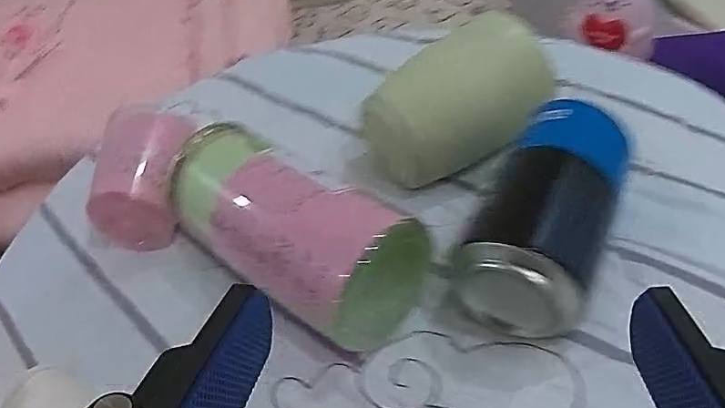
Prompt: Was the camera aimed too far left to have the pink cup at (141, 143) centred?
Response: no

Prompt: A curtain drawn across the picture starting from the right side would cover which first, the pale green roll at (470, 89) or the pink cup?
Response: the pale green roll

